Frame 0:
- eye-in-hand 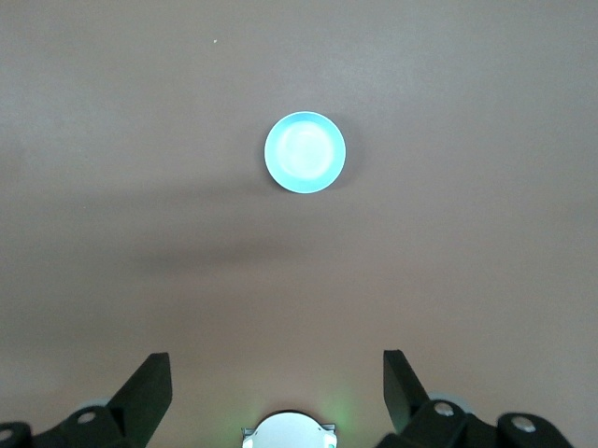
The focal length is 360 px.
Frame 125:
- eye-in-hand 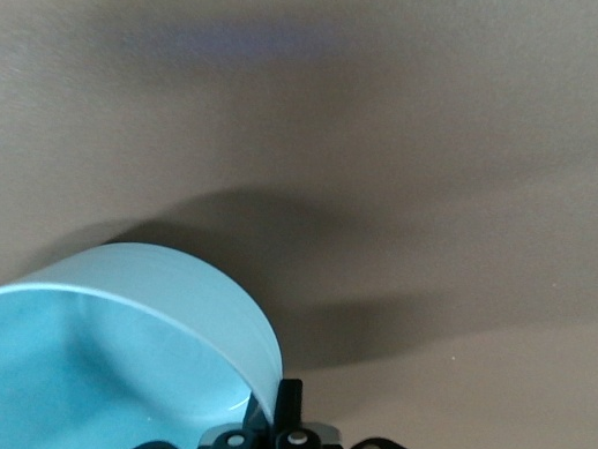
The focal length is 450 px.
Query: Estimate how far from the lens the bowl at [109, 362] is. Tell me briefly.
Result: It's roughly 19.0 centimetres from the lens.
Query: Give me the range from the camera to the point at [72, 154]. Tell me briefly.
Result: Close to 16.3 centimetres.
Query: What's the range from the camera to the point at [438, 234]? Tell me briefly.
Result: Roughly 16.2 centimetres from the viewpoint.
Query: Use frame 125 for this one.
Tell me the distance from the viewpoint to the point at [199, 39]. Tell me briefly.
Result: It's 14.1 centimetres away.
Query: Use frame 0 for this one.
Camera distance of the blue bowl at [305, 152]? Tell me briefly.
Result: 57.7 centimetres from the camera.
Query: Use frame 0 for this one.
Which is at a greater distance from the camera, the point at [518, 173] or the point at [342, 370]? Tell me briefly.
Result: The more distant is the point at [342, 370].
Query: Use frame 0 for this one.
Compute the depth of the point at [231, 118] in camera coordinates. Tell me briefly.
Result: The point at [231, 118] sits about 57.1 centimetres away.
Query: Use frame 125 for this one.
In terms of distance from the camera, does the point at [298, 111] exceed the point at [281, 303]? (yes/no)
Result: no
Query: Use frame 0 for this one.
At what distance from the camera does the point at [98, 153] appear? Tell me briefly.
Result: Approximately 58.7 centimetres.
